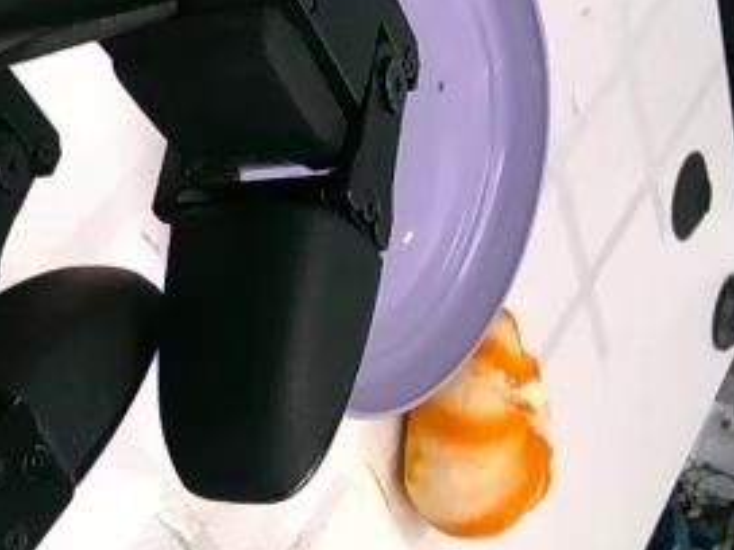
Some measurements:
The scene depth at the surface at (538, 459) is 19 inches.
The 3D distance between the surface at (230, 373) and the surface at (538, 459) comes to 15 inches.
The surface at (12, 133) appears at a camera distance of 5 inches.
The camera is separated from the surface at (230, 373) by 5 inches.
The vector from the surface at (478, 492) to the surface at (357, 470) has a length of 2 inches.
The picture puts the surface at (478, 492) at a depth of 18 inches.
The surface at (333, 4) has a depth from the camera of 5 inches.
